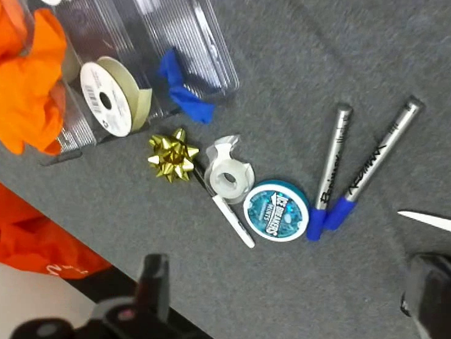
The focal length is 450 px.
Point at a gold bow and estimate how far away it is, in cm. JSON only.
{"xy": [170, 160], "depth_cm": 56.2}
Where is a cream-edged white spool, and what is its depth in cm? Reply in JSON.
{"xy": [118, 101], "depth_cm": 45.9}
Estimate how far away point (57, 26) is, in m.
0.46
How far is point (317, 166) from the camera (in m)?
0.49
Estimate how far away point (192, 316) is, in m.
0.74
